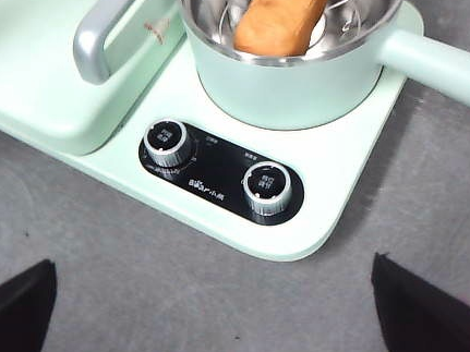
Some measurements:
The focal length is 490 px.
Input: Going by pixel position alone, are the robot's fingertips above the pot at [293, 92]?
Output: No.
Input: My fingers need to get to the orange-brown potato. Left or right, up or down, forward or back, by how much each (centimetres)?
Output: Looks like 4.5 cm to the right, 4.7 cm up and 23.6 cm forward.
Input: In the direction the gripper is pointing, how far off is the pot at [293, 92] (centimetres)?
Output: 22.5 cm forward.
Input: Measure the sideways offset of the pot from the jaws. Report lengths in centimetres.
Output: Around 5.4 cm to the right.
